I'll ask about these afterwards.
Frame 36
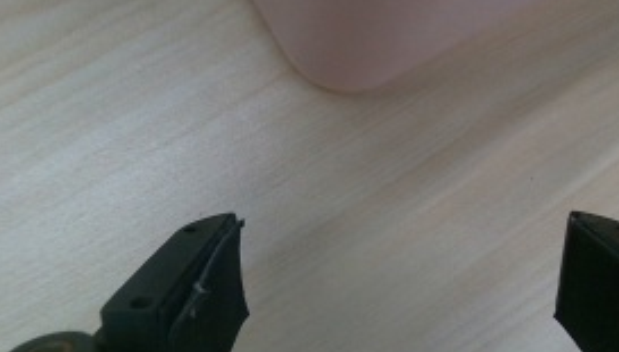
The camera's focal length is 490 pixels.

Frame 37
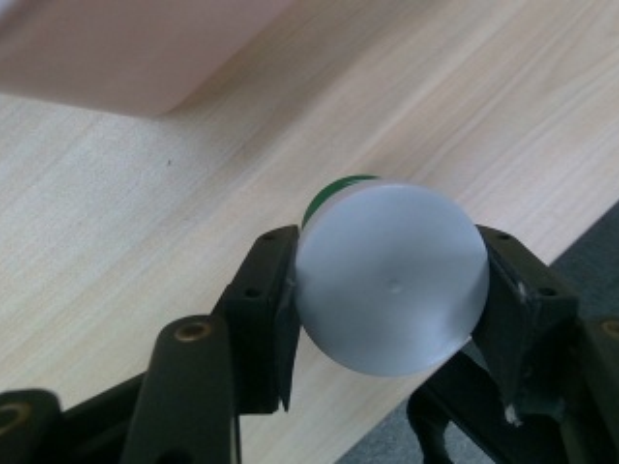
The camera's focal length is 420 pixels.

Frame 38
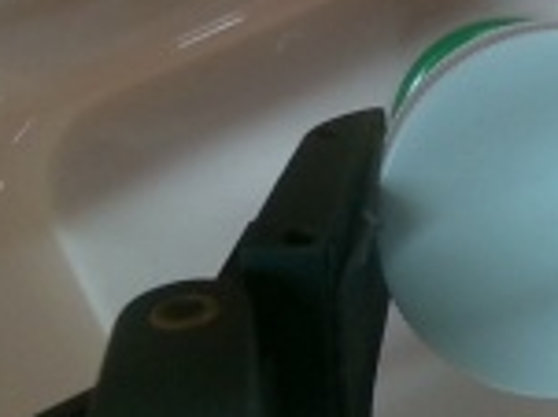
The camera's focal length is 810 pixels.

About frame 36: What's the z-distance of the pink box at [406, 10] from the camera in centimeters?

16.7cm

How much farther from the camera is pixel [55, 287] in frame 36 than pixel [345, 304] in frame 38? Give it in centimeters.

6.6cm

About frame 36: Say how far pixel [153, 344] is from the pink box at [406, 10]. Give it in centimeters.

13.7cm

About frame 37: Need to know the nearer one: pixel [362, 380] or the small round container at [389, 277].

The small round container at [389, 277]

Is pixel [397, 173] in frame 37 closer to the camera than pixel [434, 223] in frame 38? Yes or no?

No

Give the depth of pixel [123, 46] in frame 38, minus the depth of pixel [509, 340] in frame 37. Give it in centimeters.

7.6cm

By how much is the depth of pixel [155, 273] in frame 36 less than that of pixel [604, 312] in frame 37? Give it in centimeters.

20.9cm

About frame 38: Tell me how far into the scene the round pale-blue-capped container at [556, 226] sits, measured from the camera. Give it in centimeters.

7.8cm

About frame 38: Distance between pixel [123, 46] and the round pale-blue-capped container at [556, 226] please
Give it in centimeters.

9.7cm

